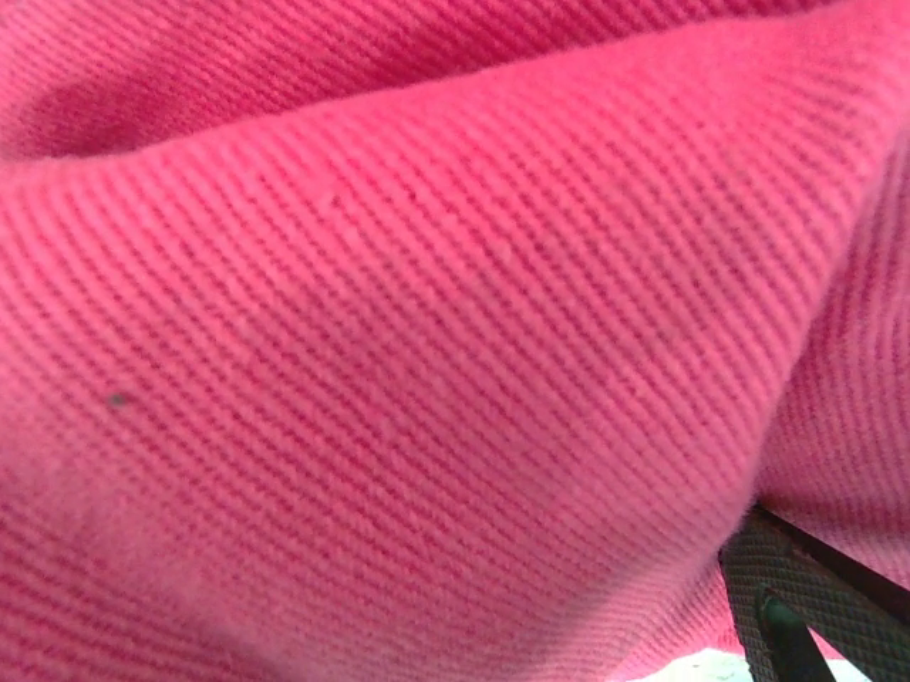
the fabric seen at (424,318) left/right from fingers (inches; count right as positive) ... -0.2
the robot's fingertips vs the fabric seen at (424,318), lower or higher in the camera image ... lower
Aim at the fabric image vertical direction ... up
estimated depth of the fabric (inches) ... 2.4
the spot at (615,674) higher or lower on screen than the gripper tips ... lower
